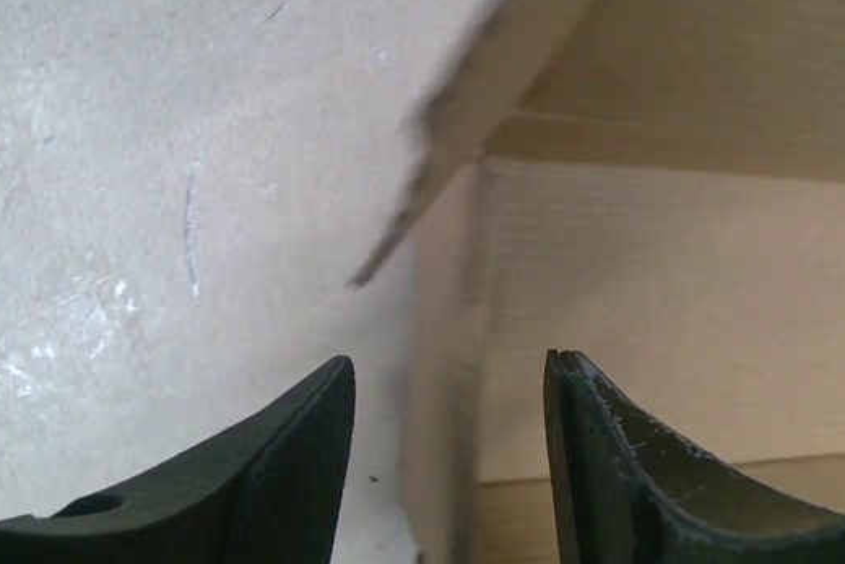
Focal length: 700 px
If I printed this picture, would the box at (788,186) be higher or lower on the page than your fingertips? higher
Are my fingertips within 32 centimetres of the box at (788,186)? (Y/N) Y
